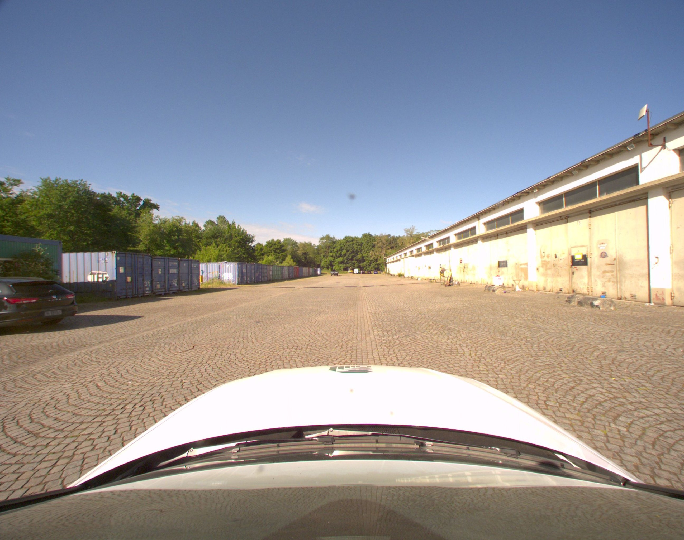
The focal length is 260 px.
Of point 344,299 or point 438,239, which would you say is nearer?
point 344,299

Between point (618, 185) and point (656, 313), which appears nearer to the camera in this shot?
point (656, 313)

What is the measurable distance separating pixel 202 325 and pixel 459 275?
23266 mm

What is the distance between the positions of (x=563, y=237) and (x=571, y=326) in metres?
8.48

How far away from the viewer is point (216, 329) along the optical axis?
686 centimetres

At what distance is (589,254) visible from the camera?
10.9 meters

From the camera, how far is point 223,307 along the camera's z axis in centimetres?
1194

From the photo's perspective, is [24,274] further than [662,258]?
Yes

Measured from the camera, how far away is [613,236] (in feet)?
32.3

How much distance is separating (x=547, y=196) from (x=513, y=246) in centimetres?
392

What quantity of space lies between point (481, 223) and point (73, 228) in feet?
143

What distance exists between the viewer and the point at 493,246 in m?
18.6

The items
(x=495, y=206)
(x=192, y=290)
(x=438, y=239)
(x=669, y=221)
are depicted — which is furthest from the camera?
(x=438, y=239)

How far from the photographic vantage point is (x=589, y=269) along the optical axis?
430 inches

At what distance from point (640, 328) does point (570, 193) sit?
881cm

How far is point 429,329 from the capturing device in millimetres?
6414

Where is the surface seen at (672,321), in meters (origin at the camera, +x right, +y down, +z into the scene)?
(7.84, 1.27, 6.16)

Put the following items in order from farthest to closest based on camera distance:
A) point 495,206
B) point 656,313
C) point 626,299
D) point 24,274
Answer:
point 495,206
point 24,274
point 626,299
point 656,313

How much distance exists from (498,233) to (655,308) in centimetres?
1091

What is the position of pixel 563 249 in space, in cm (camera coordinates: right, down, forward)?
(1038, -88, 1228)

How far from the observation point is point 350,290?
2081cm

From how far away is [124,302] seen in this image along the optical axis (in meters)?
14.0

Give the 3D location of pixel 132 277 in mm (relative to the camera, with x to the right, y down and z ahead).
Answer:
(-12642, 517, 15065)
